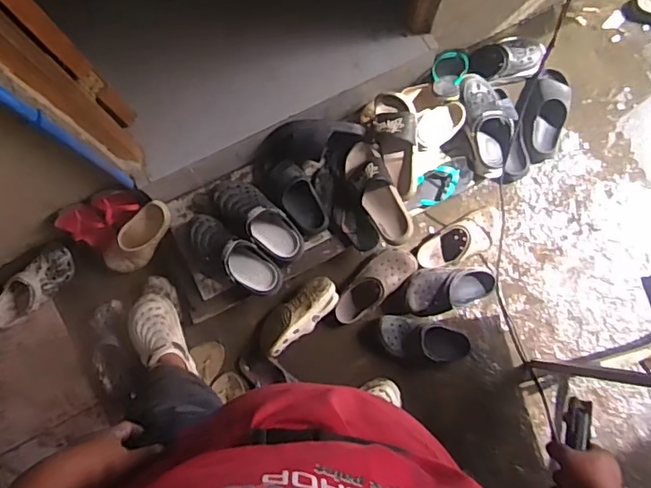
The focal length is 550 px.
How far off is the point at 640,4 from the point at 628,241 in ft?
2.37

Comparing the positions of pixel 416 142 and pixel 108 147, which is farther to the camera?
pixel 416 142

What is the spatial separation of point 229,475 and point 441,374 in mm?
1272

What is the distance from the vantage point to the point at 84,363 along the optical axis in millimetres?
1581

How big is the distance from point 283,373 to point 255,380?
0.08 meters

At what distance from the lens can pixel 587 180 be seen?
5.358 ft

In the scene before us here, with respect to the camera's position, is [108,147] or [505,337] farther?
[505,337]

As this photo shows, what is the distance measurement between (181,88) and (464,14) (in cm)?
83.5

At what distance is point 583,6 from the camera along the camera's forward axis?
1.70m

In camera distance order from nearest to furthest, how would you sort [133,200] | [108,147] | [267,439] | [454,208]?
[267,439]
[108,147]
[133,200]
[454,208]

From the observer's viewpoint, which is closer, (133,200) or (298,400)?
(298,400)

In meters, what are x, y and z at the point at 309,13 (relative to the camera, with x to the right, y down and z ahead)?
(-0.045, -0.657, 1.578)

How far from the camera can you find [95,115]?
1.16 m

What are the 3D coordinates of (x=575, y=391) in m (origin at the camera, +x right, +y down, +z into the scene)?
(0.728, 0.431, 1.601)

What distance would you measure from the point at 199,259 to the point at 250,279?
0.15 metres

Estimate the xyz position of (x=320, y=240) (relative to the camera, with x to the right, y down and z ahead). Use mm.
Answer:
(-13, -8, 1506)

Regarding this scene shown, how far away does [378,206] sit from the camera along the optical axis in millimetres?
1470

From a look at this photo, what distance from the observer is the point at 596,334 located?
159.4 centimetres

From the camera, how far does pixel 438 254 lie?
158.4 cm

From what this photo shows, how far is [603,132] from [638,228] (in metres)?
0.31

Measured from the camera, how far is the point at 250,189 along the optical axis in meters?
1.48

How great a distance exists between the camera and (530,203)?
1.63 metres

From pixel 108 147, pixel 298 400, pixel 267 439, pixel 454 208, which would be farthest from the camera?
pixel 454 208
